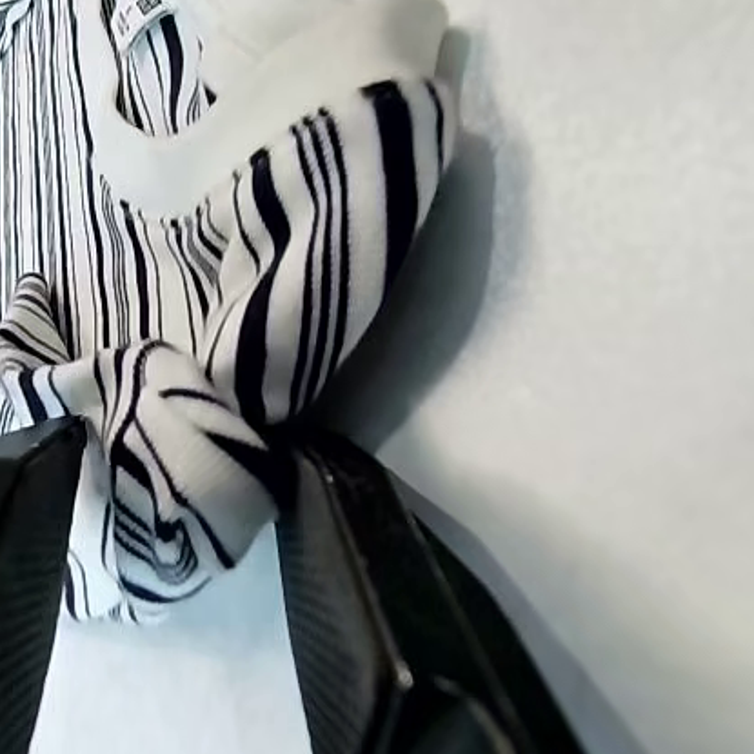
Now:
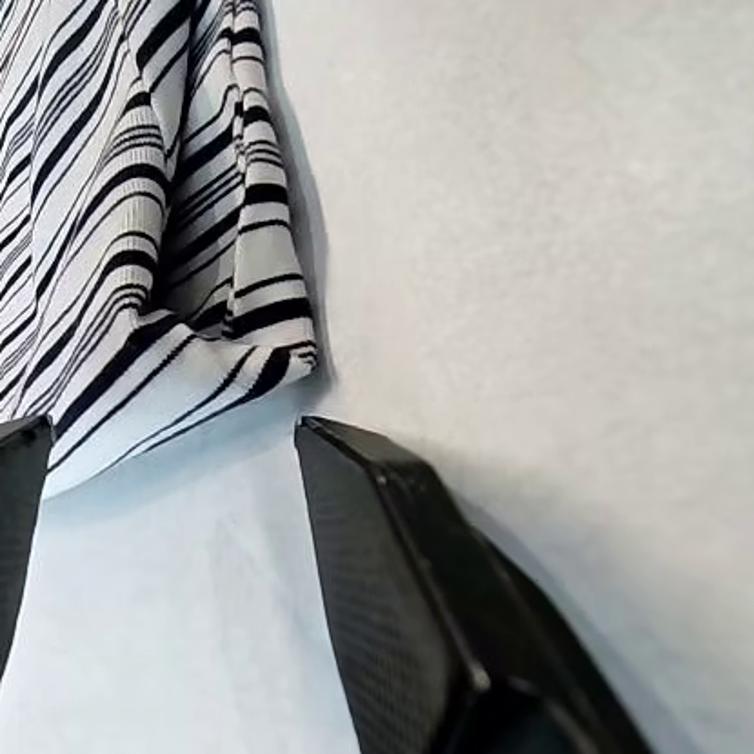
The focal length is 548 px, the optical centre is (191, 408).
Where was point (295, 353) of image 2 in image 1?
moved
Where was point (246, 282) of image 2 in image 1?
moved
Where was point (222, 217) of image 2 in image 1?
moved
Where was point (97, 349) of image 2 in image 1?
hidden
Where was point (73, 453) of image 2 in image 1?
hidden
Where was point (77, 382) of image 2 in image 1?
hidden
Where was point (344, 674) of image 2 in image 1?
on the gripper
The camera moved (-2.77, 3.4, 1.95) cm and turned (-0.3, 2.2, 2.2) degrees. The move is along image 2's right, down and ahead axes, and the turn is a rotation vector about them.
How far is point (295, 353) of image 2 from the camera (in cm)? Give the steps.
Match in image 1: it moved, so can't triangulate
Depth ≈ 10.8 cm
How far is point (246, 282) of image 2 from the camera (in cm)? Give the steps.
Match in image 1: it moved, so can't triangulate
Depth ≈ 11.4 cm
